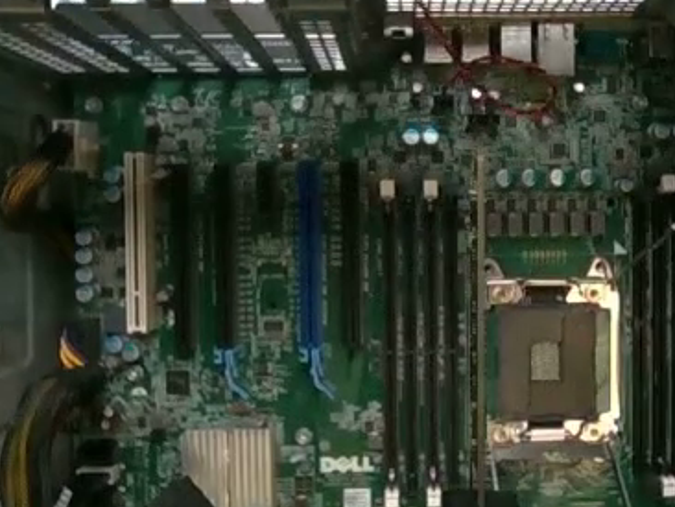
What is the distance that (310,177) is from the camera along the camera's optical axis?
0.366m

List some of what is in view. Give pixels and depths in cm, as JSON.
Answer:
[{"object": "socket", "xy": [548, 365], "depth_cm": 35.8}, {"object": "heatsink", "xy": [229, 467], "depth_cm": 36.9}]

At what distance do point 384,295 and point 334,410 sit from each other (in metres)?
0.063

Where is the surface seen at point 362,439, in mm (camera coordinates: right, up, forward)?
(13, -94, 370)

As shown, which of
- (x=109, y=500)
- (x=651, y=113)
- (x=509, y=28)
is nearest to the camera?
(x=509, y=28)

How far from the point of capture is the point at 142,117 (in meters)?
0.374

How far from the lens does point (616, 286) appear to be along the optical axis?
355mm

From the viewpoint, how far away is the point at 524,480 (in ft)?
1.193

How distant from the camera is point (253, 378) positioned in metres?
0.374

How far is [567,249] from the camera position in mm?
358

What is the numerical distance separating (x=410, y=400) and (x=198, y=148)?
0.542ft

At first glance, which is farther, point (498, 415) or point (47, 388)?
point (498, 415)

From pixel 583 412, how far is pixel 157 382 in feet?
0.706

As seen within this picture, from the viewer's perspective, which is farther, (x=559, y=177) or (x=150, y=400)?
(x=150, y=400)

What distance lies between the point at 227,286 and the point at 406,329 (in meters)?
0.091

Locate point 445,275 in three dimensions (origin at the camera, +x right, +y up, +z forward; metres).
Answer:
(0.055, -0.011, 0.362)

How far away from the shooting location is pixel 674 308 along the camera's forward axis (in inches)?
13.86

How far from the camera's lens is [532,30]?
33.0 centimetres
